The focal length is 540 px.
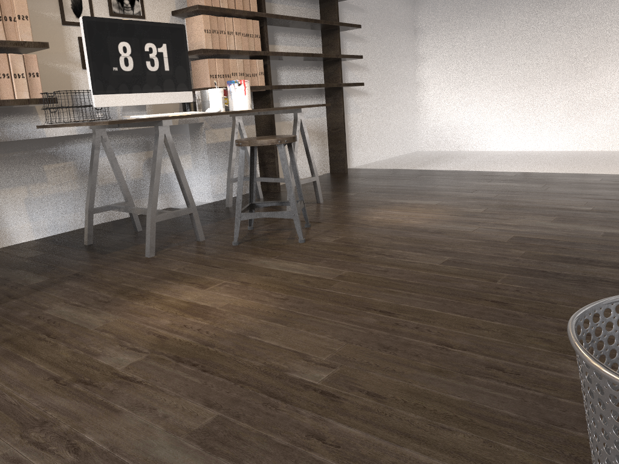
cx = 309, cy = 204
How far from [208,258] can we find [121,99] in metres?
1.02

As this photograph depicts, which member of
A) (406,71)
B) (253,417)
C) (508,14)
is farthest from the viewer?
(406,71)

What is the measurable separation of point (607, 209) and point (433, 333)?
184 cm

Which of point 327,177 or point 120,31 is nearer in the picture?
point 120,31

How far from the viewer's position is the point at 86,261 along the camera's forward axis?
8.48 feet

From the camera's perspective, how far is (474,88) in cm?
601

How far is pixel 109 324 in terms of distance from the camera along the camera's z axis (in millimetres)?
1783

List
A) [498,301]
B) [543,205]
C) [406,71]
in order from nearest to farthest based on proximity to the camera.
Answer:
[498,301] < [543,205] < [406,71]

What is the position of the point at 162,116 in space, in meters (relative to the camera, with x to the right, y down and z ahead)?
(-0.70, -0.42, 2.55)

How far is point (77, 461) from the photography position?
3.56 feet

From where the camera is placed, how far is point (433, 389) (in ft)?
4.10

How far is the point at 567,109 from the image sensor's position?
547cm

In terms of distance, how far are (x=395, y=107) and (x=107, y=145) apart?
3802mm

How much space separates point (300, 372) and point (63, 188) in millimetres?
2456

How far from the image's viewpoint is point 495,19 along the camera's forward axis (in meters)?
5.73

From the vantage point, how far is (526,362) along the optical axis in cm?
135

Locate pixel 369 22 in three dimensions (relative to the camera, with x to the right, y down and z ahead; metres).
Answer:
(0.62, -1.88, 5.53)

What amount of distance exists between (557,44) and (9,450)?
5.72 m

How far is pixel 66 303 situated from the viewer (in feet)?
6.62

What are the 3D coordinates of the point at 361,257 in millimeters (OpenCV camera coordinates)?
(225, 234, 2335)

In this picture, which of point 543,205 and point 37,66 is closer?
point 37,66

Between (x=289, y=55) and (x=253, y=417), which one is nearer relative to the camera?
(x=253, y=417)

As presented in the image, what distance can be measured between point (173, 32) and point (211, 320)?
1943 millimetres
